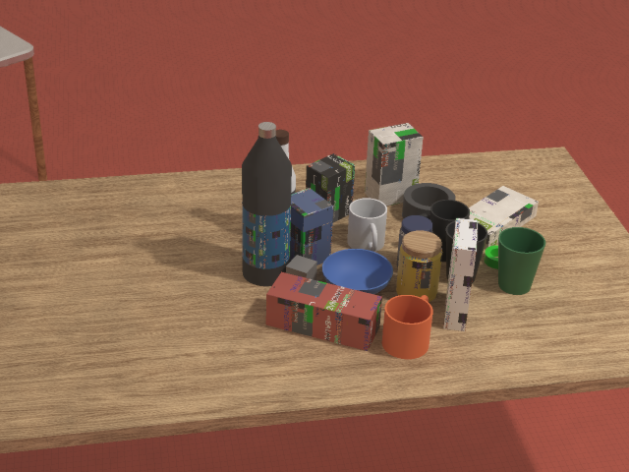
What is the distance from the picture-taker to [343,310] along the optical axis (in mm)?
1853

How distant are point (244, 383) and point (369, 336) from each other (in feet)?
0.748

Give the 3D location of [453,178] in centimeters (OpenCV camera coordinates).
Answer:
(30.0, -12.4, 235.9)

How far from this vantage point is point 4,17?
15.124 feet

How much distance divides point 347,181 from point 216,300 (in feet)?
1.260

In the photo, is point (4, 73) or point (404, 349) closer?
point (404, 349)

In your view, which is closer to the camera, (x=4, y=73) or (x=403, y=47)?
(x=4, y=73)

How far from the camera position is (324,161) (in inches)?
85.51

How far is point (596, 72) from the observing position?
434.8 centimetres

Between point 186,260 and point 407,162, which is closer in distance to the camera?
point 186,260

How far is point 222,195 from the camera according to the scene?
2273 millimetres

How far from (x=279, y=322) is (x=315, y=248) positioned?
20.2 centimetres

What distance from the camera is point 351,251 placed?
80.96 inches

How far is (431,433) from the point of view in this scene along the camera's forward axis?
2636 millimetres

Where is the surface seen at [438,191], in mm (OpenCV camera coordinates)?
(254, -91, 2234)

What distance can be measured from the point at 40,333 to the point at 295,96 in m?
2.343

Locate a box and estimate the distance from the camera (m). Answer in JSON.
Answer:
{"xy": [502, 212], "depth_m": 2.183}

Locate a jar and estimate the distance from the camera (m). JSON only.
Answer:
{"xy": [420, 265], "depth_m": 1.930}

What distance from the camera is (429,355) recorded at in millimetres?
1868
